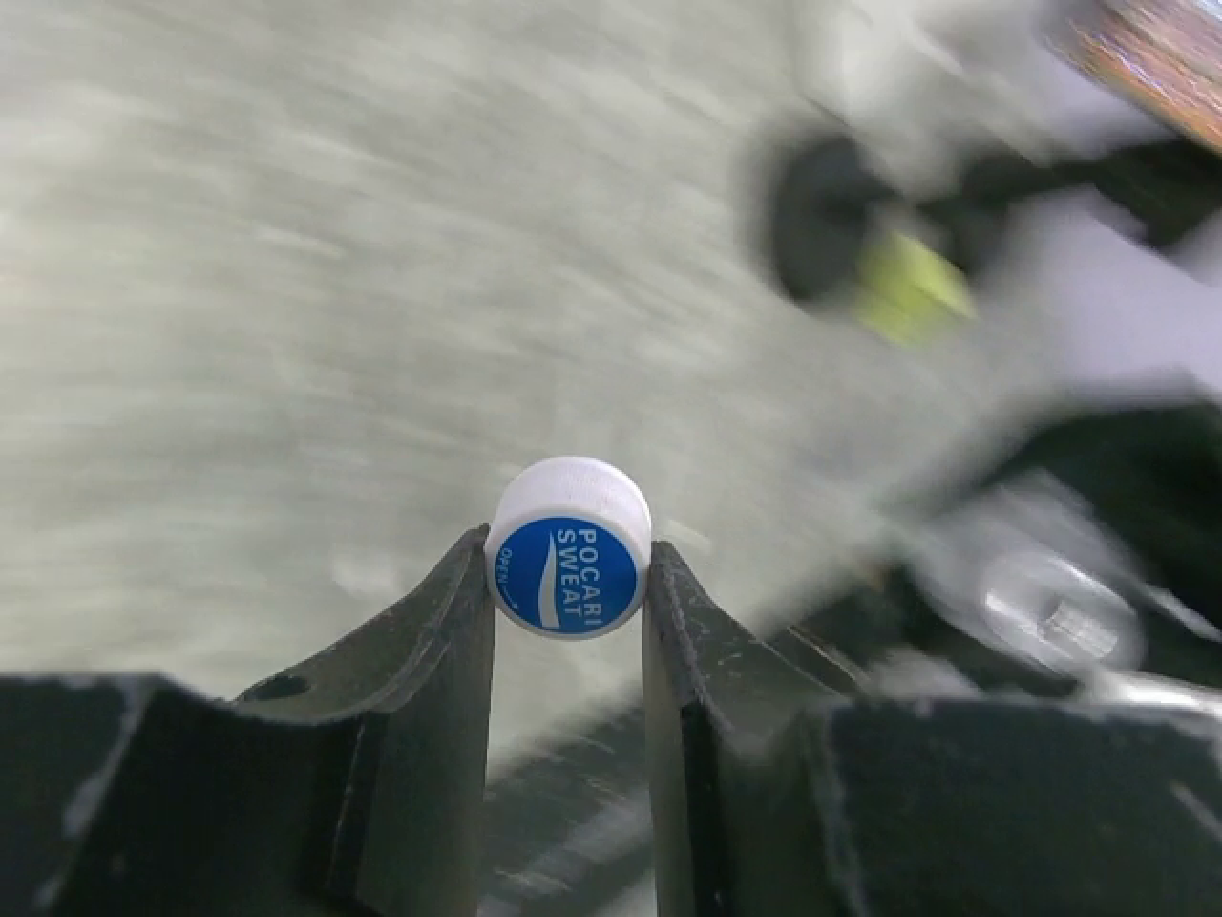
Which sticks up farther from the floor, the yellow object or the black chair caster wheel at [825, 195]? The yellow object
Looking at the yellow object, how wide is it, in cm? Approximately 6.6 cm
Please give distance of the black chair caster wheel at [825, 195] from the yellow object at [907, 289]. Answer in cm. Approximately 9.4 cm
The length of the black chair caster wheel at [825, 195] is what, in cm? Approximately 9.9 cm
